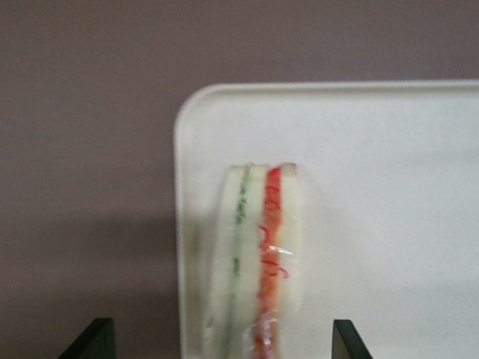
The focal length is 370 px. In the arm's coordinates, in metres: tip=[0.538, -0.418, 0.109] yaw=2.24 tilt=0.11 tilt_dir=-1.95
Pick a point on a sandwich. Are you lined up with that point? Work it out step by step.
Sandwich: at (256, 287)
Spot straight below the gripper: (236, 292)
Gap right in the picture: about 0.012 m
Gap up in the picture: about 0.002 m
Picture right, in the arm's axes = (cos(yaw), sin(yaw)) = (cos(2.24), sin(2.24)) = (-0.620, 0.784)
Picture up, in the arm's axes = (-sin(yaw), cos(yaw)) = (-0.784, -0.620)
Move = gap right * picture right + gap up * picture up = 0.012 * (-0.620, 0.784) + 0.002 * (-0.784, -0.620) = (-0.009, 0.008) m
Target = tip + move = (0.538, -0.418) + (-0.009, 0.008) = (0.529, -0.410) m
Distance to move = sqrt((-0.009)^2 + 0.008^2) = 0.012 m
Lined up (within 0.02 m)? 0.012 < 0.02, so yes
